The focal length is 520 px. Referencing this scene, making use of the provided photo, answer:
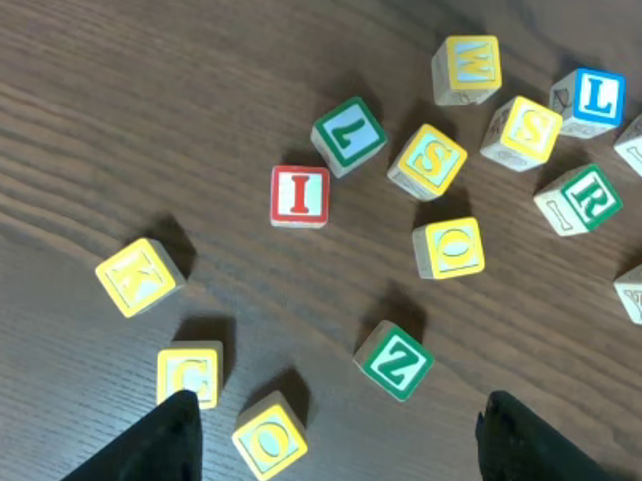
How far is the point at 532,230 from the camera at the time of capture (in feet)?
1.028

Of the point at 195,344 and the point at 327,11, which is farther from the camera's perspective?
the point at 327,11

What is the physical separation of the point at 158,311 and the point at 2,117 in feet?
0.458

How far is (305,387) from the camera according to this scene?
0.974 ft

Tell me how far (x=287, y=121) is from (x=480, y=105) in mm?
119

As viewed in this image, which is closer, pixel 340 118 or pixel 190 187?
pixel 340 118

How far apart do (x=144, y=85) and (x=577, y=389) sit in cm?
31.5

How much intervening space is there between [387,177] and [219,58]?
0.121m

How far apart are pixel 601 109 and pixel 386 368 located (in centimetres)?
19.1

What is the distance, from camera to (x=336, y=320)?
0.301m

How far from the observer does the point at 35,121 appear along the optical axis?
294 mm

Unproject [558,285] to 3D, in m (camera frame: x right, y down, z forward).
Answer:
(0.146, 0.028, 0.313)

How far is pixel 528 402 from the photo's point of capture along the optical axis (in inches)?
12.08

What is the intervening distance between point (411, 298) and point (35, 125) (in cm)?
23.6

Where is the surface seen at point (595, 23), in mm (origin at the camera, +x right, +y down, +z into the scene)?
(176, -140, 325)

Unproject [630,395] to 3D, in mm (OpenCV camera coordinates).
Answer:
(191, 96, 312)

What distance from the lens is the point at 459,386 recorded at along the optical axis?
304 mm

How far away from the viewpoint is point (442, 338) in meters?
0.305

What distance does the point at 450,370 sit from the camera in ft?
0.998

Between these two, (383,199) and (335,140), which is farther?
(383,199)

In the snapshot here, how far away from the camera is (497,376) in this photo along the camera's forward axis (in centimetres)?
30.6
